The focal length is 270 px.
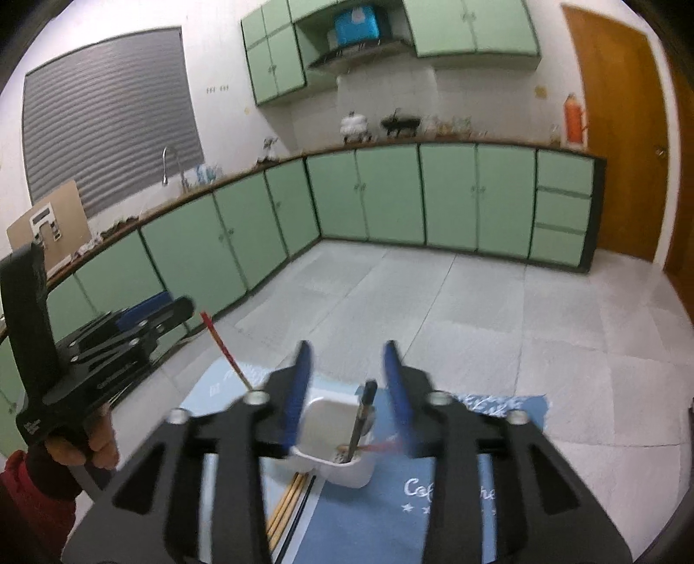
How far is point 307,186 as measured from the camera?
2.059 meters

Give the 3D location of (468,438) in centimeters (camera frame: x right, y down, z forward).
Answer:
(3.6, 4.7, 6.4)

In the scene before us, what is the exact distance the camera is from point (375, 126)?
6.563ft

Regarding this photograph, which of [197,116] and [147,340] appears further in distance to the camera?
[197,116]

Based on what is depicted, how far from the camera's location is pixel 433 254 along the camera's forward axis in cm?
179.7

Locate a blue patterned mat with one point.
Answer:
(385, 517)

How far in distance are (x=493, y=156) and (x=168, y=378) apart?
2.217 meters

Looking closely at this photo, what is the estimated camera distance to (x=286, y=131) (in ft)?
7.802

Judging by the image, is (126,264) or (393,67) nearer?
(126,264)

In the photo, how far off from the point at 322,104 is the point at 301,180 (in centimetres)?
90.6

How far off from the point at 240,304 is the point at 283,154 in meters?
1.625

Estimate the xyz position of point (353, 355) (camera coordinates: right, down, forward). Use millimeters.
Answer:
(25, 319, 1150)

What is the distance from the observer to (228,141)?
188.1cm

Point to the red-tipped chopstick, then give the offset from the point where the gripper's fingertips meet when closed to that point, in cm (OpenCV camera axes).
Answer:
(220,344), offset (-13.5, 2.7, 12.2)

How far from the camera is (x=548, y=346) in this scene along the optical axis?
92.1 centimetres

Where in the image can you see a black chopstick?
(362, 417)

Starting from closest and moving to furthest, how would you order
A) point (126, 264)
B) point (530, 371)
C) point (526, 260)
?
point (530, 371) → point (126, 264) → point (526, 260)

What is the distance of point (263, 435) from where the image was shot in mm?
70

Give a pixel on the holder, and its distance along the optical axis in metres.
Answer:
[325, 417], 0.265 metres

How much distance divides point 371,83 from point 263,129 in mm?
1092

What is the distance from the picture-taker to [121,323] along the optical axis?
15.6 cm
